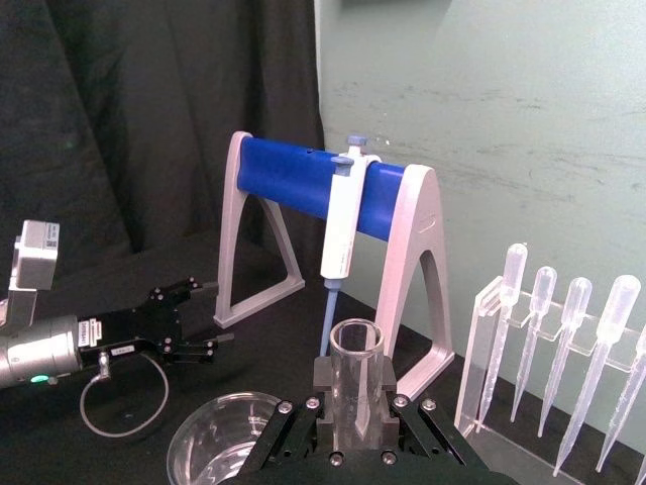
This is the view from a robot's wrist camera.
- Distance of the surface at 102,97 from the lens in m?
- 0.722 m
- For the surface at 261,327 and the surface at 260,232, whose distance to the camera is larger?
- the surface at 260,232
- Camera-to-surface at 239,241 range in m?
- 0.878 m
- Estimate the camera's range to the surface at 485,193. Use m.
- 0.747 m
